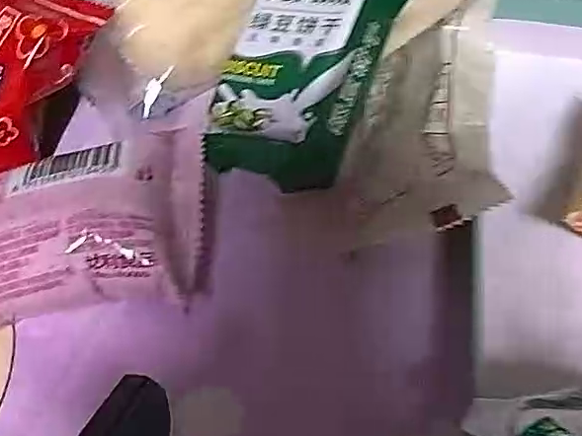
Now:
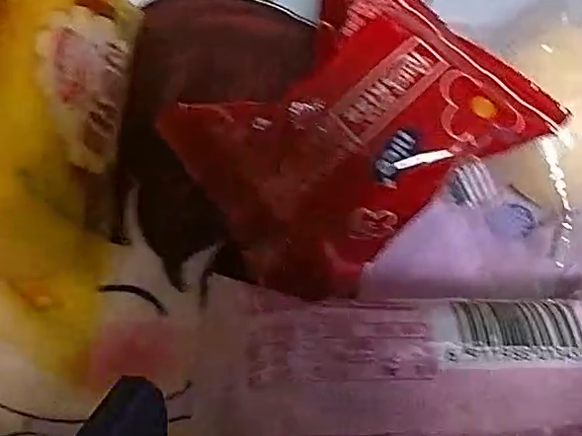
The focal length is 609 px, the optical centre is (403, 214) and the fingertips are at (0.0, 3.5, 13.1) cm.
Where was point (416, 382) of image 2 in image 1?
out of view
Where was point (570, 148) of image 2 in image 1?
[136, 33]
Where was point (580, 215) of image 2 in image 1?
[166, 80]
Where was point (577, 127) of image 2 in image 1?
[146, 17]
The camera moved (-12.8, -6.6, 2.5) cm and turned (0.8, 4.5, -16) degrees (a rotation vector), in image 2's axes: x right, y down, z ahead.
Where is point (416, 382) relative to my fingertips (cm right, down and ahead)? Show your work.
Match in image 1: out of view, so can't triangulate
Depth ≈ 11.1 cm
Right of the camera = (x - centre x) · depth / focal length = (416 - 403) · 11.1 / 609 = 0.2 cm
Down from the camera = (y - centre y) · depth / focal length = (382 - 214) · 11.1 / 609 = 3.1 cm
From the fingertips = (right, down, depth) - fingertips = (0.2, 3.1, 11.1) - (0.0, 3.5, 13.1) = (0.2, -0.4, -2.0) cm
If I closed now, would that point be between the fingertips? yes
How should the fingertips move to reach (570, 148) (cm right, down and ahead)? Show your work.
Match in image 1: (136, 33)
Lens distortion: noticeable, but triangulation still works here
With the camera's turn undone = (136, 33) rotated by (-0.8, -4.5, 16) degrees = (141, -39)
Disparity in x = 141 - 570 = -429 px
Pixels from centre = 141 - 403 = -262 px
Depth = (focal length · move right - pixels from centre · move ahead) / disparity = (609 · (-12.8) - (-262) · 2.5) / (-429) = (-7795.2 - (-655)) / (-429) = -7140.2 / (-429) = 16.6 cm
Right of the camera ≈ 4.7 cm
Down from the camera ≈ -1.9 cm
From the fingertips = (right, down, depth) - fingertips = (4.7, -1.9, 16.6) - (0.0, 3.5, 13.1) = (4.7, -5.4, 3.5) cm
If I closed now, would that point be between the fingertips? no
